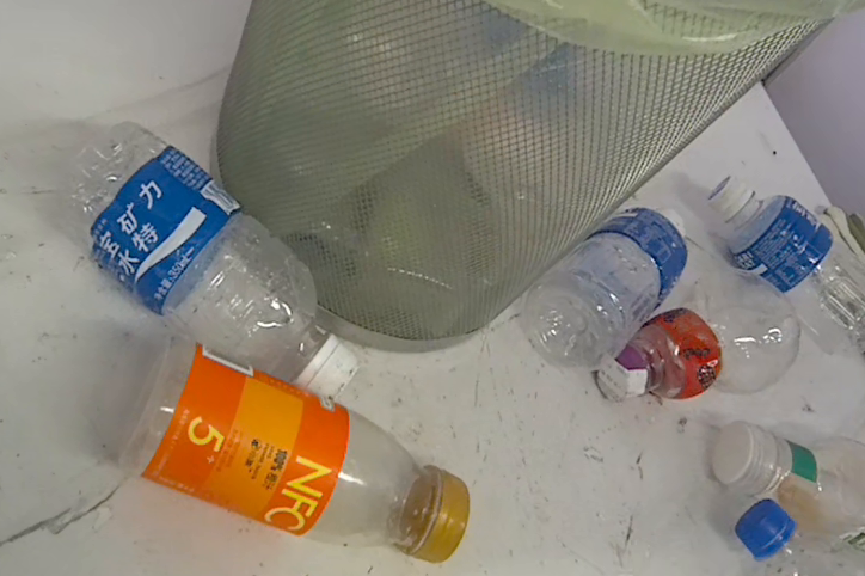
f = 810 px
In a copy of this image mirrored top-to-bottom, is the white-capped blue bottle at (784, 245) to the left or right of the orange-label bottle at (258, 439)?
Right
Suppose the picture is drawn on a screen starting at its top row. Which shows up first, the orange-label bottle at (258, 439) or the white-capped blue bottle at (784, 245)?
The white-capped blue bottle
If the image were rotated 180 degrees in its own plane, which side of the orange-label bottle at (258, 439) would the white-capped blue bottle at (784, 245) be on, right or left?
Left
